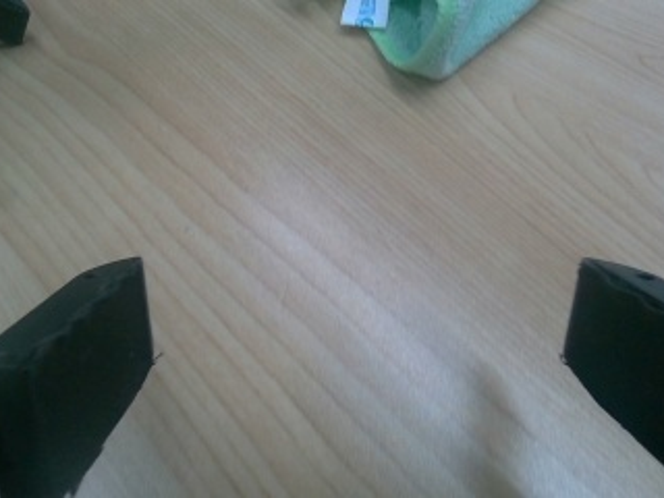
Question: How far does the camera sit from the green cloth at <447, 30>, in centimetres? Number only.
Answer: 15.8

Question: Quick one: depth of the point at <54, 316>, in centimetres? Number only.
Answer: 6.5

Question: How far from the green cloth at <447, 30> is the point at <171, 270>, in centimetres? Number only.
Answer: 12.7

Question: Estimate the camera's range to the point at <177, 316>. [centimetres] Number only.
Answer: 14.3

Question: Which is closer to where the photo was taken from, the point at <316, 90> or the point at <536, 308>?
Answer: point at <536, 308>

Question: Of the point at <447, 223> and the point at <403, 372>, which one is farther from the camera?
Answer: point at <447, 223>

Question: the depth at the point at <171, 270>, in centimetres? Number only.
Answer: 15.1

